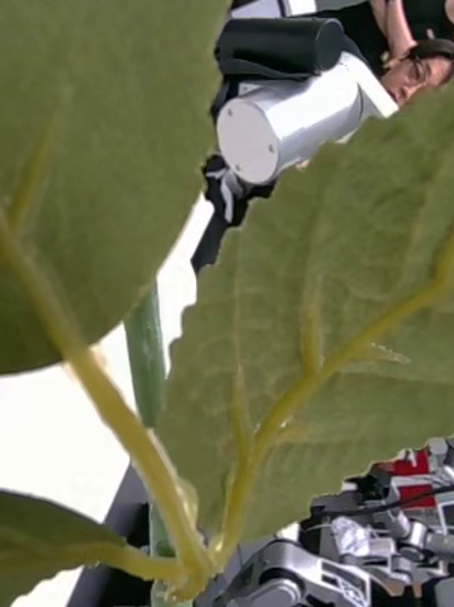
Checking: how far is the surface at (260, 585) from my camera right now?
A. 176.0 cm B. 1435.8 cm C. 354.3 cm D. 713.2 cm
A
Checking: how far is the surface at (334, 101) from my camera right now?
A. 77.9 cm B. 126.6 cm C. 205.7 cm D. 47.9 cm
D
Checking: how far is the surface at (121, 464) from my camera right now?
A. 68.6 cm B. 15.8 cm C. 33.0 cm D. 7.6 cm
A
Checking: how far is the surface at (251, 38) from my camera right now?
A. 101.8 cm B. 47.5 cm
B
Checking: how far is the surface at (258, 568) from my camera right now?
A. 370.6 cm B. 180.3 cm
B
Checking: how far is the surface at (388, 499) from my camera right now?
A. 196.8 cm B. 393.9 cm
A
